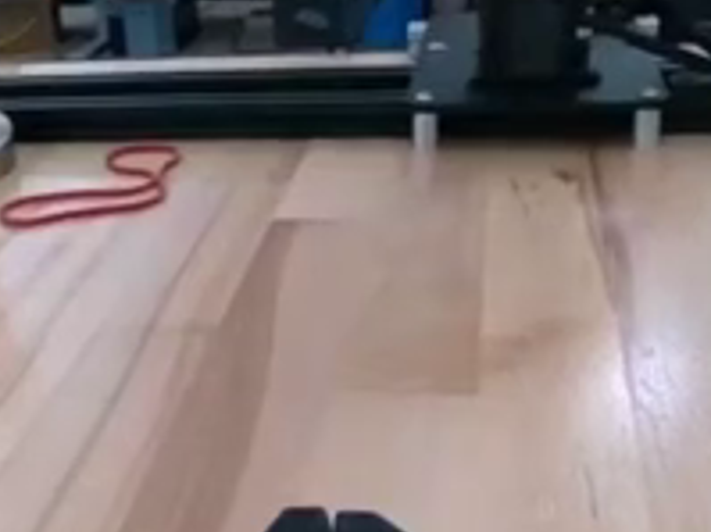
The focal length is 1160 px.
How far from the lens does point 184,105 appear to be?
2.093 feet

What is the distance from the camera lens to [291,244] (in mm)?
491

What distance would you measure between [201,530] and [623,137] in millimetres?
369

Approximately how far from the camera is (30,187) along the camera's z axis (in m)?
0.58

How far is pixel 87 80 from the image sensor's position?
2.302 ft

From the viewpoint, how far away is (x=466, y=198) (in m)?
0.53

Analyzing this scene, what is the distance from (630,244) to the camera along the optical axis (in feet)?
1.56

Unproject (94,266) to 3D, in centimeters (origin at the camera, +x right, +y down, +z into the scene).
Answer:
(-11.0, 0.0, 47.8)

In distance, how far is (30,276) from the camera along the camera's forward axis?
1.539 feet

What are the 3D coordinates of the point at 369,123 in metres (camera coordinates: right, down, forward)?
(0.005, -0.075, 0.629)

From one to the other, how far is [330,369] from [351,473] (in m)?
0.06

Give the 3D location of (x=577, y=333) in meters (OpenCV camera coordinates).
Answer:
(0.074, 0.024, 0.407)

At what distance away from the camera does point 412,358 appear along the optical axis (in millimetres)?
394

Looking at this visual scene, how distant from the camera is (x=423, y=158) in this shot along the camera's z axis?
58.9 centimetres
